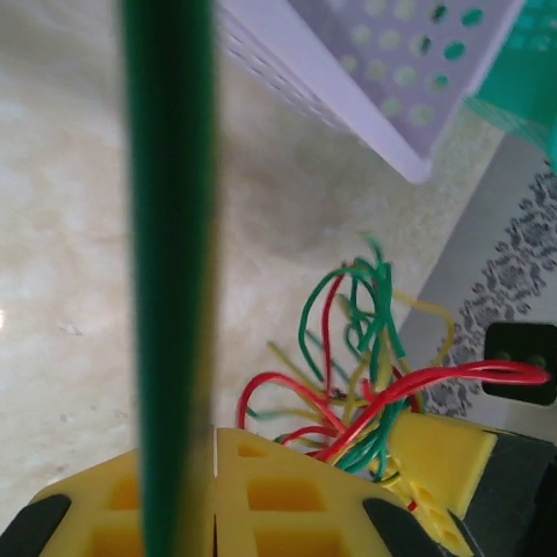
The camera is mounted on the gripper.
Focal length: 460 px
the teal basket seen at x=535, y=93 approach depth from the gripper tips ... 0.204 m
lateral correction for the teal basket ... right
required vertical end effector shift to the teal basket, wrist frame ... up: 0.056 m
